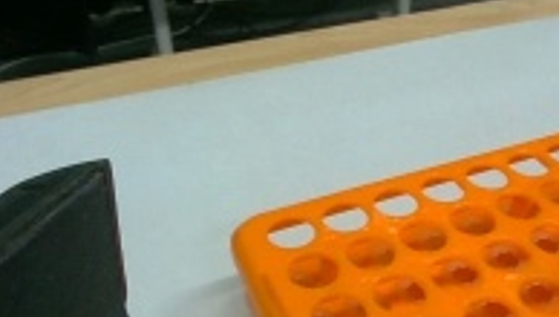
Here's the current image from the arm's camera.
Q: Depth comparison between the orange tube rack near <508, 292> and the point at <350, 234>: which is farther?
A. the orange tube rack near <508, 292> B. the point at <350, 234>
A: B. the point at <350, 234>
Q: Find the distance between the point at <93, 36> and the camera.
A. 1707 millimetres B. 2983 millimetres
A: A. 1707 millimetres
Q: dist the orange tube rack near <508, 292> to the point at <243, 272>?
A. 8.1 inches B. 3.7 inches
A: B. 3.7 inches
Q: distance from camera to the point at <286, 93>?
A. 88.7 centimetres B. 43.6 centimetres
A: B. 43.6 centimetres
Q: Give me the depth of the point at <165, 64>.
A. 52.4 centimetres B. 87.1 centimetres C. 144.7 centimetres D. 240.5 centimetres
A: A. 52.4 centimetres
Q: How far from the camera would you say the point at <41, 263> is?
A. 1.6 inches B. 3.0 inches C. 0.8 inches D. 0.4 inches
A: B. 3.0 inches
